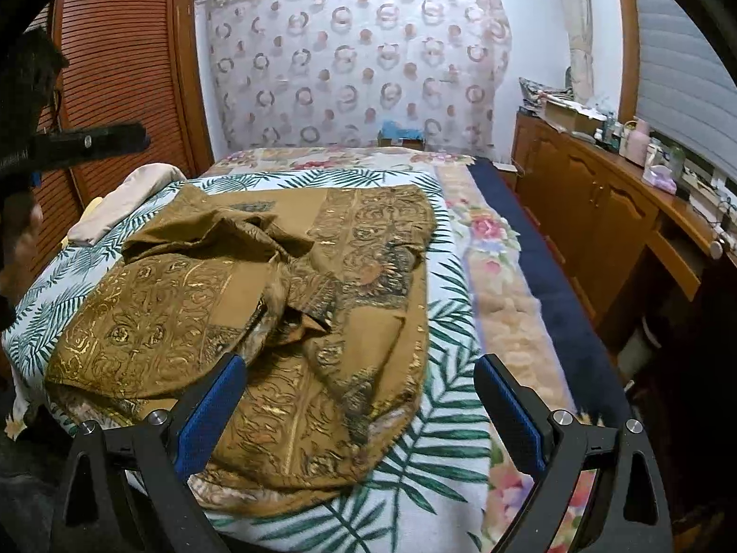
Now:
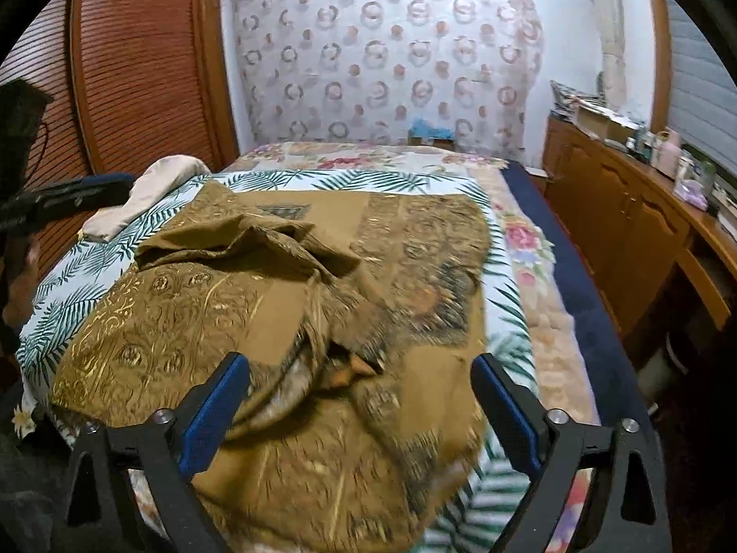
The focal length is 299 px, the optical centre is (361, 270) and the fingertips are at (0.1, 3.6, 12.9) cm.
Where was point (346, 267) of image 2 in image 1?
[303, 249]
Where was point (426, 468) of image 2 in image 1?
[361, 400]
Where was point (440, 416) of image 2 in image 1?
[378, 363]
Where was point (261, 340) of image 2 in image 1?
[230, 308]
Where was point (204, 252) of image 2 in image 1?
[183, 242]
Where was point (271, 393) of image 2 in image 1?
[236, 349]
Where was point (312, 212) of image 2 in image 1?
[277, 207]
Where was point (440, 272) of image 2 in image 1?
[385, 250]
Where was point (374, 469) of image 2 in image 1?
[323, 411]
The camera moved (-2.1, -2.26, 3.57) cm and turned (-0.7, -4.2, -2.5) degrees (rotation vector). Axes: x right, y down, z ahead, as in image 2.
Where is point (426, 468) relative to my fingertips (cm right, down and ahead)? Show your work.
In image 1: (361, 400)
Lens distortion: too large to triangulate
Depth ≈ 11.4 cm
Right of the camera ≈ 3.0 cm
Down from the camera ≈ 9.2 cm
Offset = (right, down, depth) − fingertips = (3.0, 9.2, 11.4) − (0.1, 3.6, 12.9) = (2.9, 5.6, -1.5) cm
If I closed now, would that point be between the fingertips? no
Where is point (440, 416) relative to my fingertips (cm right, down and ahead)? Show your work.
In image 1: (378, 363)
Lens distortion: too large to triangulate
Depth ≈ 13.7 cm
Right of the camera ≈ 4.1 cm
Down from the camera ≈ 7.5 cm
Offset = (right, down, depth) − fingertips = (4.1, 7.5, 13.7) − (0.1, 3.6, 12.9) = (4.0, 3.9, 0.8) cm
If I closed now, would that point be between the fingertips? no
